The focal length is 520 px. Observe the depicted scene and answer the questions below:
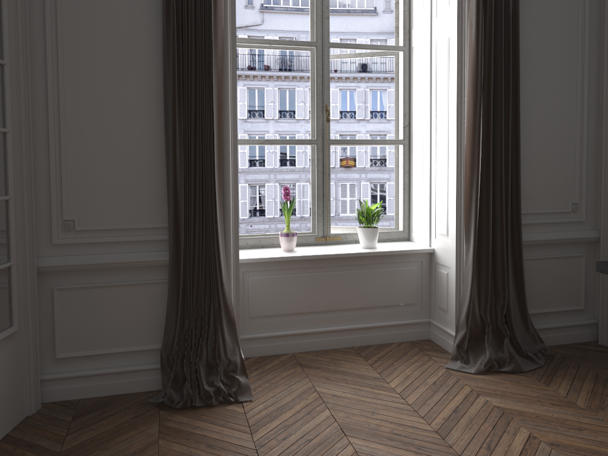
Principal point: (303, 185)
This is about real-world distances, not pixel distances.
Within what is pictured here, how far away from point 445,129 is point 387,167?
3.38 m

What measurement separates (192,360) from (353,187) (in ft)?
14.3

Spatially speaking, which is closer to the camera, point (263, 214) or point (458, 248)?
point (458, 248)

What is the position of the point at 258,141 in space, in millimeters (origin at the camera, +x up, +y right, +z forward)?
(323, -335, 3870)

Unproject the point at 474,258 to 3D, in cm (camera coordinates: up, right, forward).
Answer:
(-48, 111, 342)

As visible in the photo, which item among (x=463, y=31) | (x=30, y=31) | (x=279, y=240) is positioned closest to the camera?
(x=30, y=31)

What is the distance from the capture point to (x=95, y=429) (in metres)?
2.64

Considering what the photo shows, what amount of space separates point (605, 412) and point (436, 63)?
2400 millimetres

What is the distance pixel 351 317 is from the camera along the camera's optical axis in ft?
12.4

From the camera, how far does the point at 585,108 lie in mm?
3782

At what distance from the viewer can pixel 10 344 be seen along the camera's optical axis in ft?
8.64

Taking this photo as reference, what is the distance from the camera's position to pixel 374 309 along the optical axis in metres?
3.84

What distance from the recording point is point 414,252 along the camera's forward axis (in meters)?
3.83

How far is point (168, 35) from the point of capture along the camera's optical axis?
2.97 metres

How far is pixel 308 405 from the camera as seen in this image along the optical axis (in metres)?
2.88

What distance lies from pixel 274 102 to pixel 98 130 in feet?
13.1

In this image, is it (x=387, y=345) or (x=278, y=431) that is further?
(x=387, y=345)

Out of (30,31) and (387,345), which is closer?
(30,31)

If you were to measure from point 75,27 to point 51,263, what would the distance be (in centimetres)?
132

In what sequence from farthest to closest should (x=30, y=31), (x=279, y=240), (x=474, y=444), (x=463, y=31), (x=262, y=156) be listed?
(x=262, y=156) → (x=279, y=240) → (x=463, y=31) → (x=30, y=31) → (x=474, y=444)

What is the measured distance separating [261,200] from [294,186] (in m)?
0.47

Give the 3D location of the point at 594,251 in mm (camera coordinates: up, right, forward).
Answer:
(-487, 2144, 3872)

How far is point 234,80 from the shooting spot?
3.14m
